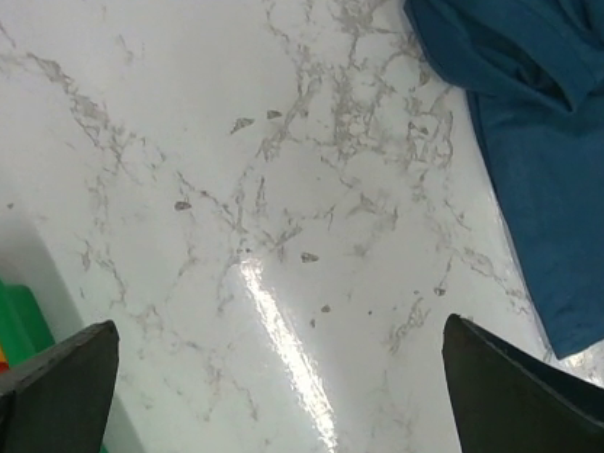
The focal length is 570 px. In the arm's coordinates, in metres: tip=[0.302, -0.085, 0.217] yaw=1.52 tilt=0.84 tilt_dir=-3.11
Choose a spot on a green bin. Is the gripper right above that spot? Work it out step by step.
Green bin: at (29, 317)
Going straight down, the gripper lands at: (313, 276)
Offset right in the image ≈ -0.173 m
Offset up in the image ≈ -0.022 m
Image right, in the arm's axes = (cos(yaw), sin(yaw)) = (cos(1.52), sin(1.52)) = (0.051, 0.999)
Image up, in the arm's axes = (-sin(yaw), cos(yaw)) = (-0.999, 0.051)
Move = offset right * image right + offset up * image up = -0.173 * (0.051, 0.999) + (-0.022) * (-0.999, 0.051) = (0.013, -0.174) m
New position = tip + move = (0.302, -0.085) + (0.013, -0.174) = (0.315, -0.259) m
Distance to move = sqrt(0.013^2 + (-0.174)^2) = 0.174 m
Lined up (within 0.02 m)? 0.174 >= 0.02, so no
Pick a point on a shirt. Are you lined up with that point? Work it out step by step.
Shirt: at (596, 129)
Going straight down, the gripper lands at: (313, 276)
Offset right in the image ≈ 0.162 m
Offset up in the image ≈ 0.084 m
Image right, in the arm's axes = (cos(yaw), sin(yaw)) = (cos(1.52), sin(1.52)) = (0.051, 0.999)
Image up, in the arm's axes = (-sin(yaw), cos(yaw)) = (-0.999, 0.051)
Move = offset right * image right + offset up * image up = 0.162 * (0.051, 0.999) + 0.084 * (-0.999, 0.051) = (-0.076, 0.166) m
New position = tip + move = (0.302, -0.085) + (-0.076, 0.166) = (0.226, 0.081) m
Distance to move = sqrt((-0.076)^2 + 0.166^2) = 0.183 m
Lined up (within 0.02 m)? 0.183 >= 0.02, so no
